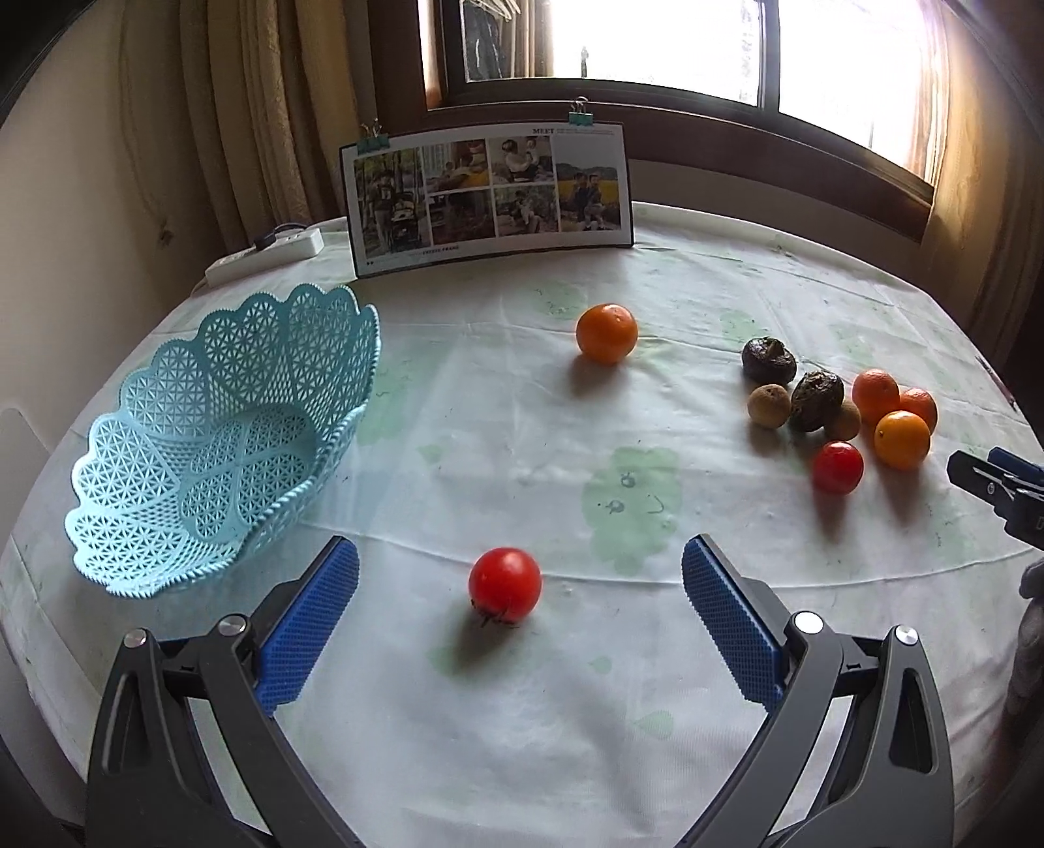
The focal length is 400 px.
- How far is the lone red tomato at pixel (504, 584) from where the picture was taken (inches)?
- 5.1 in
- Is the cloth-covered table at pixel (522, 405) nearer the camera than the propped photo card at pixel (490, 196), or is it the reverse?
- the cloth-covered table
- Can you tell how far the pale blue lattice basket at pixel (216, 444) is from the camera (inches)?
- 8.1 in
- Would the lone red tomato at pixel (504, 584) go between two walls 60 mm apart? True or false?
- true
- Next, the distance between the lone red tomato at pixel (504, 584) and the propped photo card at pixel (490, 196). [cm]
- 36.0 cm
